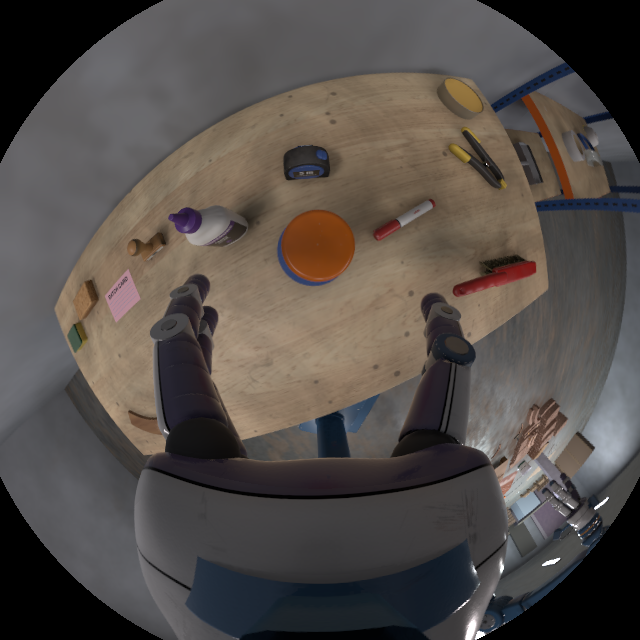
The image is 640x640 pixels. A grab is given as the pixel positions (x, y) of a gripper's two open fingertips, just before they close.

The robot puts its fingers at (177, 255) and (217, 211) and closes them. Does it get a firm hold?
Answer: No

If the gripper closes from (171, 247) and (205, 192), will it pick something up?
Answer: Yes

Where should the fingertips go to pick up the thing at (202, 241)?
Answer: [[186, 245], [189, 197]]

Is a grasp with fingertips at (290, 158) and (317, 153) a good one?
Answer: No

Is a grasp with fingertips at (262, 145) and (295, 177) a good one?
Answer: No

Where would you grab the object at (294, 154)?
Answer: [[279, 163], [333, 162]]

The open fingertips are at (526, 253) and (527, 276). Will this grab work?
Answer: No

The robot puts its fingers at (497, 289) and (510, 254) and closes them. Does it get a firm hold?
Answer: Yes

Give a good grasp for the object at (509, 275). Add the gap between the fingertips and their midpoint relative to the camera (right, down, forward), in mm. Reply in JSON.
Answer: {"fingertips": [[494, 261], [496, 288]], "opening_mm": 55, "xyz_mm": [347, -89, 319]}

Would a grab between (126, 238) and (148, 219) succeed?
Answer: No

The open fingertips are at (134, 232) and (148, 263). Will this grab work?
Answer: Yes

